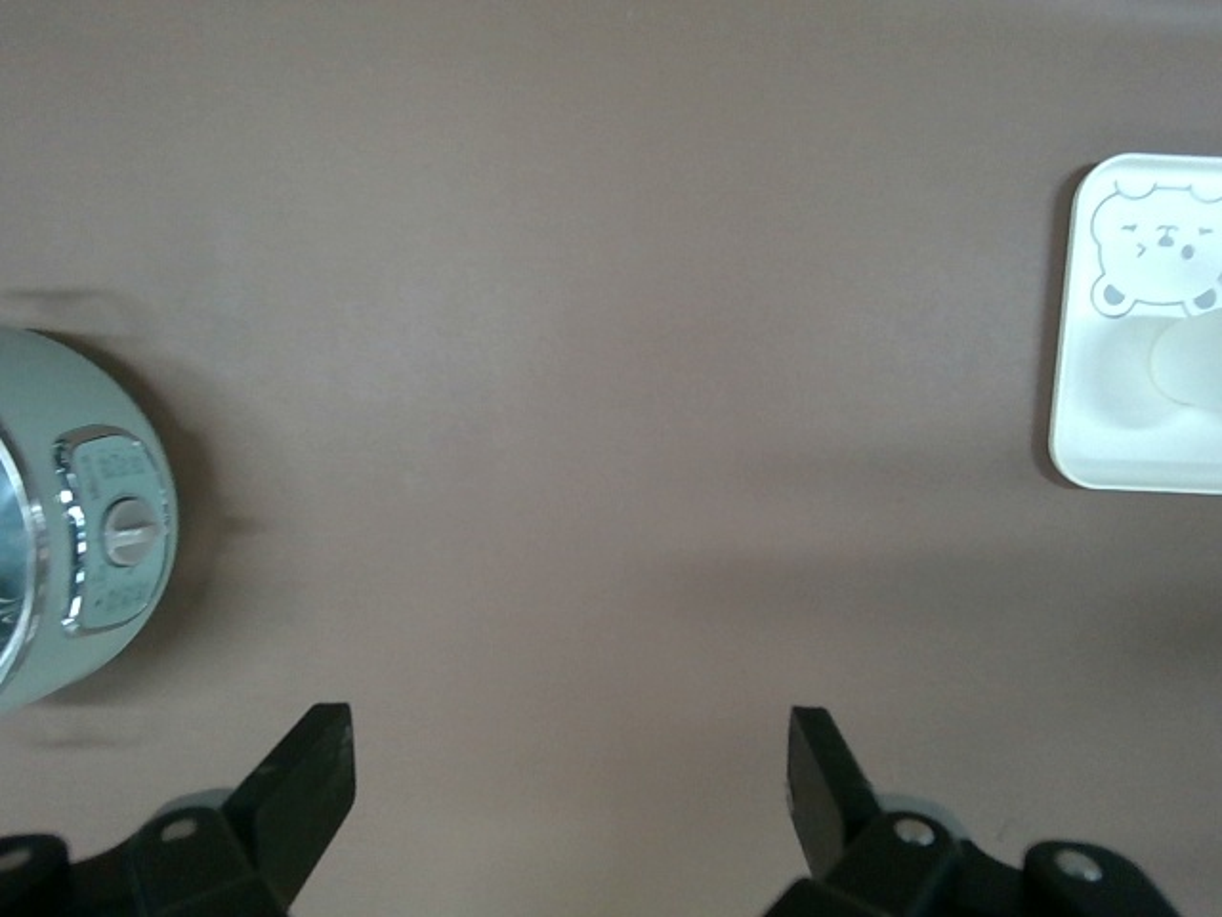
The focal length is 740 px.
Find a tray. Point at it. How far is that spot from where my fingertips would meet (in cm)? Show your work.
Where the fingertips would meet: at (570, 746), depth ≈ 16.4 cm
Tray: at (1125, 451), depth ≈ 50.6 cm
Forward = object depth − fingertip depth = 50.6 − 16.4 = 34.2 cm
Right of the fingertips ≈ 36.1 cm
Down from the fingertips ≈ -7.3 cm
Distance = √(forward² + right² + down²) = √(34.2² + 36.1² + (-7.3)²) = 50.3 cm
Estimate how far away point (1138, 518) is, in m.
0.515
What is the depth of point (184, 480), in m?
0.514
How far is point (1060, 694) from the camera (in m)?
0.527
